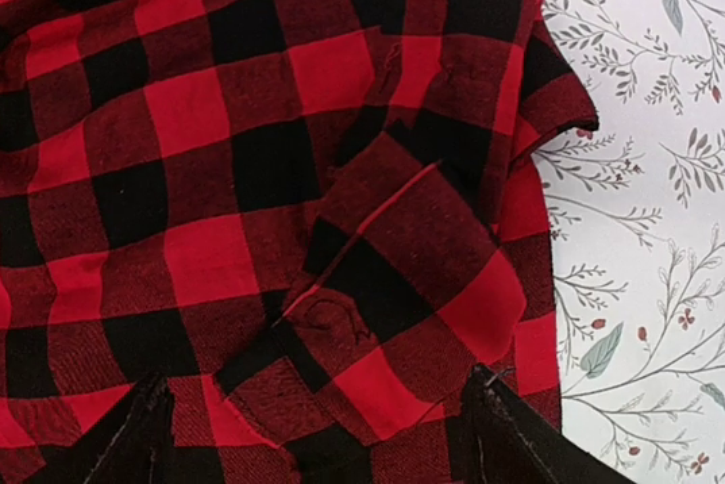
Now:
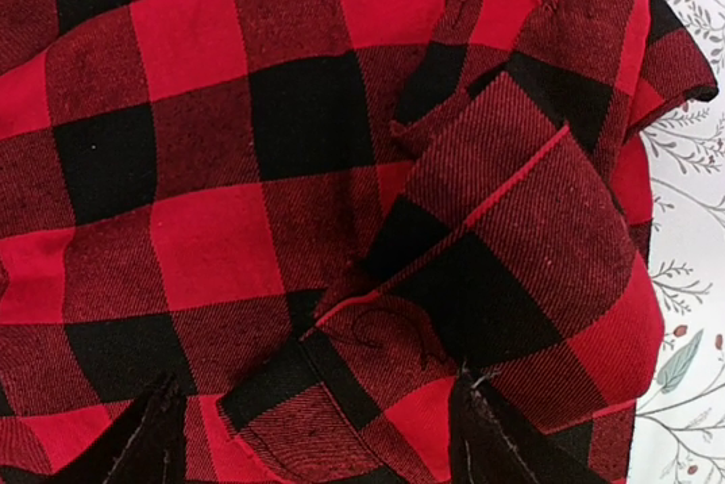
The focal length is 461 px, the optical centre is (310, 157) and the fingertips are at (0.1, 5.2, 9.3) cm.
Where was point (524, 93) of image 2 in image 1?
[398, 144]
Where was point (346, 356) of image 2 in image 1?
[303, 337]
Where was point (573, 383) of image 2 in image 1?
[450, 345]
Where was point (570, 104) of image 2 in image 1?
[460, 146]
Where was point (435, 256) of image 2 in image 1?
[342, 257]
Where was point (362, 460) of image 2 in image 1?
[318, 418]
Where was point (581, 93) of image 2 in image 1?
[468, 137]
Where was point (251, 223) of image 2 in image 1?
[234, 242]
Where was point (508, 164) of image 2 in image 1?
[387, 192]
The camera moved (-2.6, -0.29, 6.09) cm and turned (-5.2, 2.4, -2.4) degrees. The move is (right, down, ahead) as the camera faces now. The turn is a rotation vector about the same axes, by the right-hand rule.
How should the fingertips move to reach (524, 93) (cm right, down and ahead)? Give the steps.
Same point in image 1: (398, 144)
Lens distortion: too large to triangulate
Estimated depth ≈ 10.0 cm
Right of the camera ≈ 5.0 cm
Down from the camera ≈ -1.5 cm
Offset = (right, down, depth) − fingertips = (5.0, -1.5, 10.0) − (0.1, 5.2, 9.3) = (4.9, -6.7, 0.7) cm
Would closing now pinch that exact spot? no
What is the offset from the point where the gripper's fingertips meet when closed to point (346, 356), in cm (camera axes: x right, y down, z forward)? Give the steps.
Same point in image 1: (303, 337)
Lens distortion: small
Corrected for the turn = (303, 337) rotated by (5.2, -2.4, 2.4) degrees = (278, 290)
Parallax in x = 278 − 346 = -68 px
Pixels from centre = 278 − 310 = -32 px
Depth = (focal length × move right − pixels from centre × move ahead) ÷ parallax = (461 × (-2.6) − (-32) × 6.09) ÷ (-68) = (-1198.6 − (-194.88)) ÷ (-68) = -1003.72 ÷ (-68) = 14.8 cm
Right of the camera ≈ 1.2 cm
Down from the camera ≈ 6.8 cm
Offset = (right, down, depth) − fingertips = (1.2, 6.8, 14.8) − (0.1, 5.2, 9.3) = (1.1, 1.6, 5.5) cm
Would closing now pinch that exact spot? no
